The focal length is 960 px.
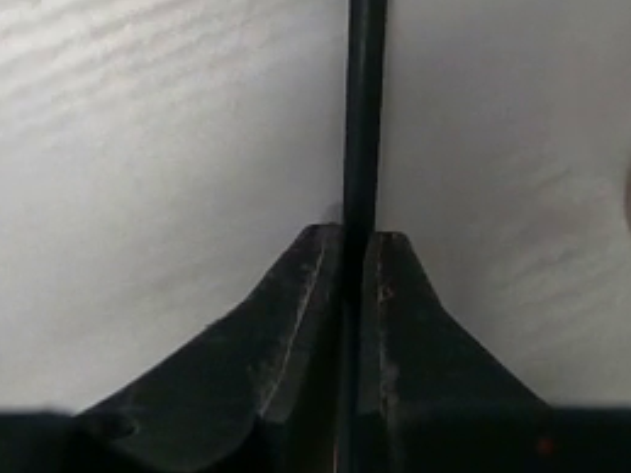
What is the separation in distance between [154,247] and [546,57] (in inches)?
2.62

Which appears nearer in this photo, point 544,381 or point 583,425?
point 583,425

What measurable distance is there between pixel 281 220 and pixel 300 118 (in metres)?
0.02

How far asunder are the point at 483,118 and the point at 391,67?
1.6 cm

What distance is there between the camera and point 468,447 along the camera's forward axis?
3.9 centimetres

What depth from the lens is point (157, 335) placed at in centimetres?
15.5

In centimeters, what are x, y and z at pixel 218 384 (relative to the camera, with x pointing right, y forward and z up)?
(-0.9, 8.8, -1.3)

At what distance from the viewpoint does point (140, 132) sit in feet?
0.47

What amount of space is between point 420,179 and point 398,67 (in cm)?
1.8

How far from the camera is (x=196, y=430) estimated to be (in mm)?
75

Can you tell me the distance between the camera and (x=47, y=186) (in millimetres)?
148

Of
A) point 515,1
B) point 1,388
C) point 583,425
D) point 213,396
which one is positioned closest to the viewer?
point 583,425

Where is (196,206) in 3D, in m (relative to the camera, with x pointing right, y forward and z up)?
(-0.018, 0.148, 0.005)

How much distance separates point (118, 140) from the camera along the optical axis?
0.14 meters

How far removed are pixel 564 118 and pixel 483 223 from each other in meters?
0.02

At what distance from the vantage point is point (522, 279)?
0.489 ft

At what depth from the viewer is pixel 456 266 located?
14.9cm

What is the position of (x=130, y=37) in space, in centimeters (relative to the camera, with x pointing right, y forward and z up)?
(-2.7, 14.1, 2.9)

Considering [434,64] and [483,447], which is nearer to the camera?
[483,447]

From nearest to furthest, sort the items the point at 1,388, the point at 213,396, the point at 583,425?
the point at 583,425 < the point at 213,396 < the point at 1,388

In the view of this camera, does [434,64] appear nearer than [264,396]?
No

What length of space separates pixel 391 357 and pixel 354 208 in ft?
0.18

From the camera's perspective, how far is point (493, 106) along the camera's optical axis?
5.56 inches
